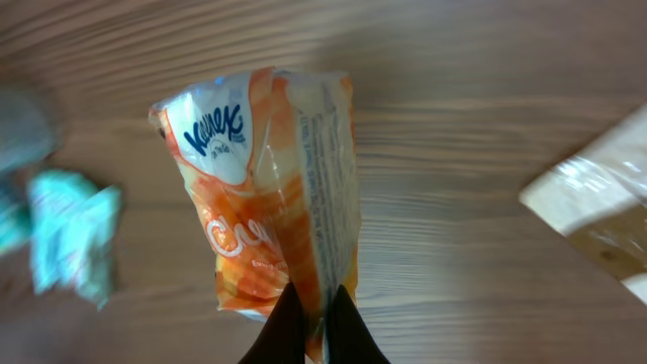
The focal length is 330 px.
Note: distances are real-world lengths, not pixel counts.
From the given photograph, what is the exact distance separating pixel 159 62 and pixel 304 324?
236 mm

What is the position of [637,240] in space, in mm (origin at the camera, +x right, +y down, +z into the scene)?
(226, 42, 232)

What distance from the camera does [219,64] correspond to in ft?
0.771

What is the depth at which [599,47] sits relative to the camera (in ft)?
0.642

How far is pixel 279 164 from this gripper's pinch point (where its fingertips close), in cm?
4.9

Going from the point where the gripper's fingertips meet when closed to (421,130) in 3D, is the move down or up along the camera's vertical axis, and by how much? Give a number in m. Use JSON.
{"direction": "up", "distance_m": 0.070}

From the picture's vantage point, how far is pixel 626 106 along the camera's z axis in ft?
0.672

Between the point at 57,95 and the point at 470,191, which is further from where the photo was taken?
the point at 57,95

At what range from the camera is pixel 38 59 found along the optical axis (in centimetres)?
25.6

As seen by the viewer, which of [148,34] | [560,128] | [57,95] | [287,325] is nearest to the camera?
[287,325]

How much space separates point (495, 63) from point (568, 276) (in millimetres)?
175

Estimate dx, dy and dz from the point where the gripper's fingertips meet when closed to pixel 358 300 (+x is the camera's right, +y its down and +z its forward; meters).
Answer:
(0.034, 0.072, 0.195)

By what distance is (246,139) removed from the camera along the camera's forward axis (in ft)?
0.218

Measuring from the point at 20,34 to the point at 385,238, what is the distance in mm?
325

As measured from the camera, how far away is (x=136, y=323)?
34.6 centimetres

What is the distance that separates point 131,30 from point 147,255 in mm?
196

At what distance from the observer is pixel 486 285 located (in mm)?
265

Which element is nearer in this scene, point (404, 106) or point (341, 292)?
point (341, 292)

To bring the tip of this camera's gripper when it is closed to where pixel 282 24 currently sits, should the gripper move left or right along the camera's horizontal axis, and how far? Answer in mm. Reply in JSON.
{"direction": "left", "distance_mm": 25}

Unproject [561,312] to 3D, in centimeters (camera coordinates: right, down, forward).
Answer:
(19.5, 10.7, 26.3)

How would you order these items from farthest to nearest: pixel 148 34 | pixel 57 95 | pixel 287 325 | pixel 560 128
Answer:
pixel 57 95 > pixel 148 34 > pixel 560 128 > pixel 287 325

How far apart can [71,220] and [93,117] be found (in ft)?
0.291

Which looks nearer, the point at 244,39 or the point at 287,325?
the point at 287,325

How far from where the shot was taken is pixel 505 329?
27.7 cm

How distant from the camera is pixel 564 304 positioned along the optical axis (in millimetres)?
260

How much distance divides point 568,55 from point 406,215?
14.6 cm

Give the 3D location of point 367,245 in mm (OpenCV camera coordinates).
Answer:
(38, 53, 269)
